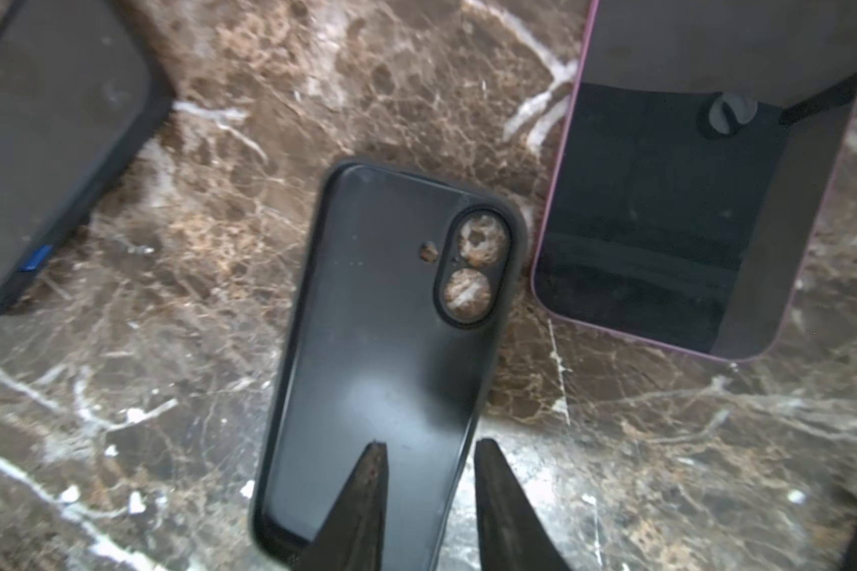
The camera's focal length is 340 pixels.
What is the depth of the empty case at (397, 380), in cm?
12.9
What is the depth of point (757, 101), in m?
0.094
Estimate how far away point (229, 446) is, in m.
0.143
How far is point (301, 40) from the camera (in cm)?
12.5
